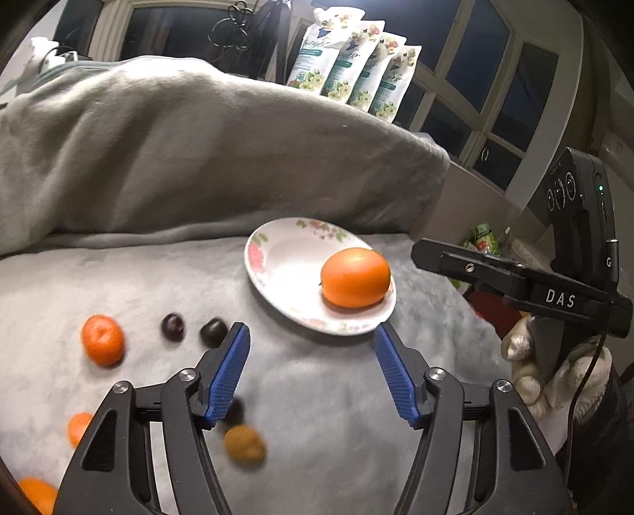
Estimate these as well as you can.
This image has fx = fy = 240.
**Question:** What's the range from the camera to the spot at column 266, row 187 in cm? Round it.
**Answer:** around 29 cm

**Question:** What's the range from the camera to the spot at column 435, row 130 in cm? Round it.
**Answer:** around 127 cm

**Question:** What's the range from the camera to the spot at column 276, row 380 in cm? Round it.
**Answer:** around 18 cm

**Question:** What's the range from the camera to the spot at column 367, row 433 in cm? Round it.
**Answer:** around 16 cm

**Question:** What's the range from the camera to the spot at column 502, row 155 in cm? Round it.
**Answer:** around 129 cm

